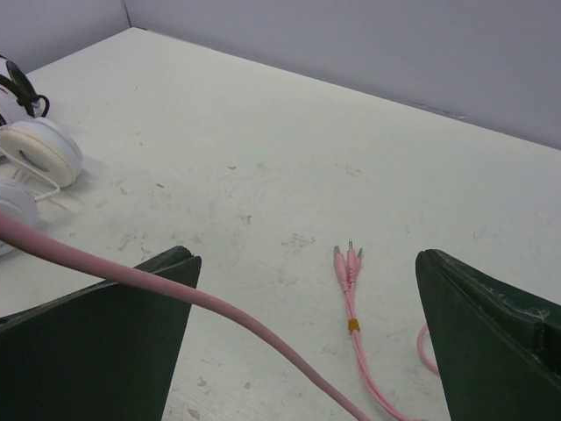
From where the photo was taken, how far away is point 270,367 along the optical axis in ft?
1.064

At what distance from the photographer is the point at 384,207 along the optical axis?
0.456 meters

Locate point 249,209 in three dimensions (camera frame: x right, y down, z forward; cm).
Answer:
(-3.5, -0.2, 45.7)

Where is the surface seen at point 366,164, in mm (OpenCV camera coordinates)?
(119, -63, 514)

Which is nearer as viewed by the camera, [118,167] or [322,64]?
[118,167]

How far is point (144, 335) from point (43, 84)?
0.704 m

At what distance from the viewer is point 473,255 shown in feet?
1.321

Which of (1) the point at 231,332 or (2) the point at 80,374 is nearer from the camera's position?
(2) the point at 80,374

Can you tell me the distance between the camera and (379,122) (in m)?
0.586

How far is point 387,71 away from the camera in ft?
2.017

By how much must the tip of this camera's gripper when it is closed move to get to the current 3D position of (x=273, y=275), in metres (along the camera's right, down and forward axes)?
(-0.016, 0.048, 0.241)

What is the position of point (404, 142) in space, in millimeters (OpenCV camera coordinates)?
(184, -100, 548)

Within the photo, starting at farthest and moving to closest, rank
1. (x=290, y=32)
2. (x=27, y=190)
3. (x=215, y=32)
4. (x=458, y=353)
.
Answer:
(x=215, y=32) > (x=290, y=32) > (x=27, y=190) > (x=458, y=353)

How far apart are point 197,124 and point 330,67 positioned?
261 mm

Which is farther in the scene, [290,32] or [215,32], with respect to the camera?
[215,32]

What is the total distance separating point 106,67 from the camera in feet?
2.320

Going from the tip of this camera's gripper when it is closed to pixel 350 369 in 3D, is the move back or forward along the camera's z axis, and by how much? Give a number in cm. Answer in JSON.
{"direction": "forward", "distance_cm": 17.1}

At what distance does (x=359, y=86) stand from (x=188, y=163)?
13.15 inches

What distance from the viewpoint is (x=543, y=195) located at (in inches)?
18.39

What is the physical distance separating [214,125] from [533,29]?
0.460 metres

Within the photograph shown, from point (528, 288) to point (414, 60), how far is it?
383 mm

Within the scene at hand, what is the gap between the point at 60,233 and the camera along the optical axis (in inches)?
17.09

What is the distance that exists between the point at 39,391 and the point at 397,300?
0.341 m

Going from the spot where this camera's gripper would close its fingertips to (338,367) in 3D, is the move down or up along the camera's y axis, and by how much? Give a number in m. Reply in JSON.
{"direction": "down", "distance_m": 0.116}

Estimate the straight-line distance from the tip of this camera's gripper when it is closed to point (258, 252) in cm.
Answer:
26.5

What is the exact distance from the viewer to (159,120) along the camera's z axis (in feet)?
1.936

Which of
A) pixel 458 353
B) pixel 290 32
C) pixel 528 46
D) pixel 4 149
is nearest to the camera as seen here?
pixel 458 353
